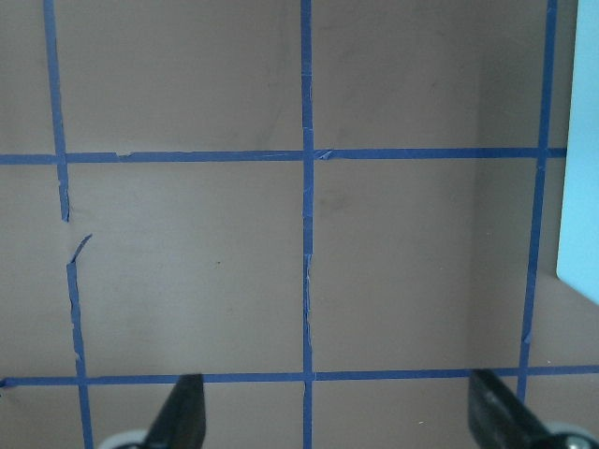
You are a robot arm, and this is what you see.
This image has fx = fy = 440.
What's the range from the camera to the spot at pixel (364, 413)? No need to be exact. 49 centimetres
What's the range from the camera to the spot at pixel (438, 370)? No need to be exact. 48 centimetres
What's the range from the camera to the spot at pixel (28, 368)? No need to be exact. 47 centimetres
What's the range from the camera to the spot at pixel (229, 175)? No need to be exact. 44 centimetres
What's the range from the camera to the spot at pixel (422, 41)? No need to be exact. 42 centimetres
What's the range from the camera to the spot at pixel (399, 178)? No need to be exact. 44 centimetres
